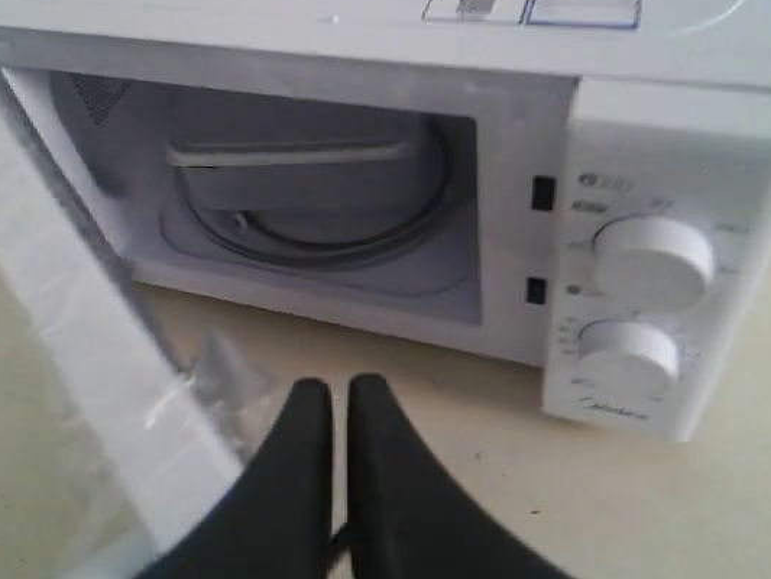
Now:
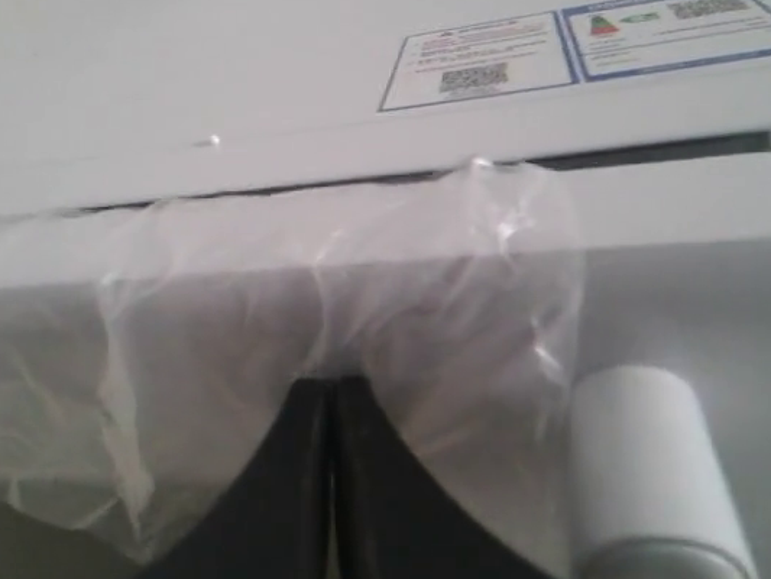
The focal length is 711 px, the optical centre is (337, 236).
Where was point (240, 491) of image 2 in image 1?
on the gripper
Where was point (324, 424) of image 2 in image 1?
on the gripper
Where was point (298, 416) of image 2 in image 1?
on the gripper
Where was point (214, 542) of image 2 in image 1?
on the gripper
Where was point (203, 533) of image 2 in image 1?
on the gripper
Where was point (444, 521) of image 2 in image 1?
on the gripper
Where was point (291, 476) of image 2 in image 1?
on the gripper
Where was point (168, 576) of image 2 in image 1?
on the gripper
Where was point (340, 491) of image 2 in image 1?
on the gripper
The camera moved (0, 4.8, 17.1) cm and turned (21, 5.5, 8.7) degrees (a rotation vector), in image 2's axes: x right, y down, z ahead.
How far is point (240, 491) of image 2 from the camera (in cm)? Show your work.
Same point in image 1: it moves with the camera, so can't triangulate
Estimated depth: about 8.1 cm
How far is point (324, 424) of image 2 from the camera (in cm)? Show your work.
Same point in image 1: it moves with the camera, so can't triangulate
Estimated depth: about 10.0 cm
